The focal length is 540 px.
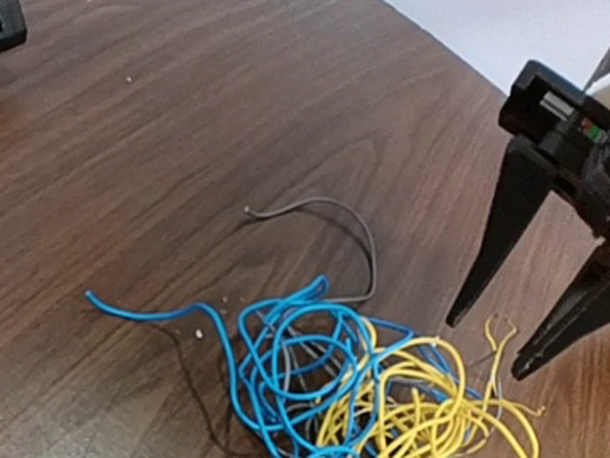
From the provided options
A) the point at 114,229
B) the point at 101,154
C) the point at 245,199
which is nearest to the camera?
the point at 114,229

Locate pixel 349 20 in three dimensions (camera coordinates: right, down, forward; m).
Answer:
(0.042, -0.194, 0.475)

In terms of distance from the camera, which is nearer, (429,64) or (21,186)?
(21,186)

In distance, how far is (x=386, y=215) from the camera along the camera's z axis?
31.4 centimetres

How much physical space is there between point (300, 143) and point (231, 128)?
44 millimetres

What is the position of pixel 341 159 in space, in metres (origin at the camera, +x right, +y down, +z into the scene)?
(0.023, -0.043, 0.330)

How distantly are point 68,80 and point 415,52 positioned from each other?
334 millimetres

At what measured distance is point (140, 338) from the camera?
7.89 inches

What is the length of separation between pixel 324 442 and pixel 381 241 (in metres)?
0.139

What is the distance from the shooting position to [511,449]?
0.248m

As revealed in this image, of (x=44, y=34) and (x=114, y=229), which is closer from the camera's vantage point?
(x=114, y=229)

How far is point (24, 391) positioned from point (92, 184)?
104mm

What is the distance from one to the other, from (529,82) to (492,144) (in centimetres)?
28.0

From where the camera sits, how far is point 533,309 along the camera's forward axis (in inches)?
12.88

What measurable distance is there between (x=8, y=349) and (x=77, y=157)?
0.105 meters

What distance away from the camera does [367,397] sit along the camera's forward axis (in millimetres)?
201

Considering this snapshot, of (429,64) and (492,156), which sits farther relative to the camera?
(429,64)

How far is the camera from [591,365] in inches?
12.64

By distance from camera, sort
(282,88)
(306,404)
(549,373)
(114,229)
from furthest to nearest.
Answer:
(282,88) > (549,373) > (114,229) > (306,404)

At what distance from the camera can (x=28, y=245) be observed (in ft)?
0.665

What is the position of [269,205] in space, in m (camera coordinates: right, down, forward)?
(-0.018, -0.012, 0.277)

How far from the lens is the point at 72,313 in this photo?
0.194 metres

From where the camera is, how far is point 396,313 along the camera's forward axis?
0.270 meters
